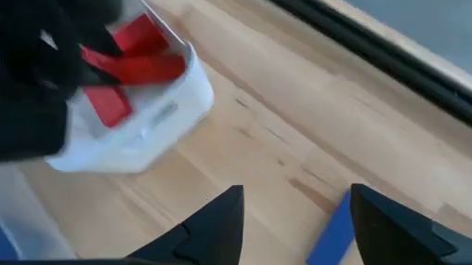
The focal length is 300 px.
Prompt: In the end effector's frame, what displacement reaches the purple block near (331,237), in inches?
Response: 1.5 to the right, 4.1 down, 4.4 forward

